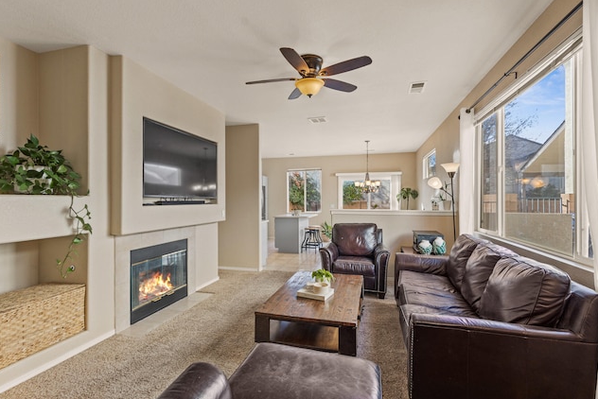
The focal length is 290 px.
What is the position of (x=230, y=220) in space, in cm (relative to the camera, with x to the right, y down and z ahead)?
(-131, 40, 548)

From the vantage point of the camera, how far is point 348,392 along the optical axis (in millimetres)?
1261

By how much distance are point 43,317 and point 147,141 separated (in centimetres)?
186

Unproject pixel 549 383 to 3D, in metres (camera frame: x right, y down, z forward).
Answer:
(1.30, 0.96, 1.50)

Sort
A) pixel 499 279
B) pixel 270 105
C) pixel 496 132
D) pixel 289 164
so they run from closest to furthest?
pixel 499 279 → pixel 496 132 → pixel 270 105 → pixel 289 164

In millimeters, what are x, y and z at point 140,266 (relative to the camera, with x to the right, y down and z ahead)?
(-1797, 755, 3264)

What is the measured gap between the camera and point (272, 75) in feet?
10.8

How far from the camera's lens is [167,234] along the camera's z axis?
366 cm

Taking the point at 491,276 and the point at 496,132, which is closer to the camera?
the point at 491,276

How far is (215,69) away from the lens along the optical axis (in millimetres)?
3149

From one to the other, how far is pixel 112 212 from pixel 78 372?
1.37m

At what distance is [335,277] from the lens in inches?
131

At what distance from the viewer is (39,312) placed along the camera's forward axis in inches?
91.5

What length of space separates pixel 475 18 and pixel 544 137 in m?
1.14

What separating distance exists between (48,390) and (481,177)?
4.77 metres

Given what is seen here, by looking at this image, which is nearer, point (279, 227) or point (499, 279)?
point (499, 279)

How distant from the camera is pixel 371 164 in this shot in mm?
9171

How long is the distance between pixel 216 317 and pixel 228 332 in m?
0.45

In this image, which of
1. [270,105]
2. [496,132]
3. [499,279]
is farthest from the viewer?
[270,105]

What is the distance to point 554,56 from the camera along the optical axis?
2.07 metres

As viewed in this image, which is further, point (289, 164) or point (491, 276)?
point (289, 164)

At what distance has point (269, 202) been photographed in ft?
32.7

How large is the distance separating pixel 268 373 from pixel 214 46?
2682 mm
